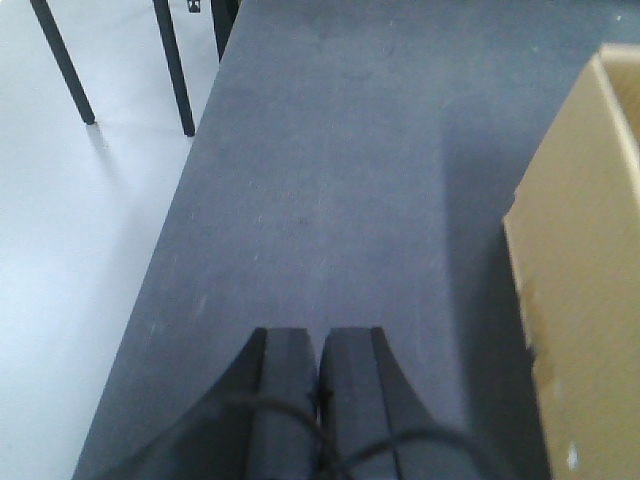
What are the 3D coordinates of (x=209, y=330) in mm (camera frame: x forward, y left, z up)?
(435, 87, -99)

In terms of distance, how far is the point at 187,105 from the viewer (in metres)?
1.638

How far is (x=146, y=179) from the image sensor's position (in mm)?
1589

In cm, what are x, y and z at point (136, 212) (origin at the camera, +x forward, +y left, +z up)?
(151.3, 52.5, 1.8)

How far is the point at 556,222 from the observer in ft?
1.274

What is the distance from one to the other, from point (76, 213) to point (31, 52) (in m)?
0.869

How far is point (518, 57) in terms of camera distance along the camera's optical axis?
0.681m

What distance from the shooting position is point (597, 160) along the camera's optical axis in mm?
332

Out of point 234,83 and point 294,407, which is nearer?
point 294,407

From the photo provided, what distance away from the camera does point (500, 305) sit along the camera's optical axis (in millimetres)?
453

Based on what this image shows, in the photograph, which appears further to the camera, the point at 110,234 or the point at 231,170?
the point at 110,234

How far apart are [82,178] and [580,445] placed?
157.0 centimetres

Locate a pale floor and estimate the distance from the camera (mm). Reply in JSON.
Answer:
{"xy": [70, 249], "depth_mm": 1434}

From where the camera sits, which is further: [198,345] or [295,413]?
[198,345]

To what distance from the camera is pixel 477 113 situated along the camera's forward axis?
61.0 cm

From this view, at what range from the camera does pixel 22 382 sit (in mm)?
1217

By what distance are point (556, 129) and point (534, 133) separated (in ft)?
0.645

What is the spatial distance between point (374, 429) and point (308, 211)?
1.439ft

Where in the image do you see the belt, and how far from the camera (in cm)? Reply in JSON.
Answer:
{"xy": [321, 180], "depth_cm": 54.1}
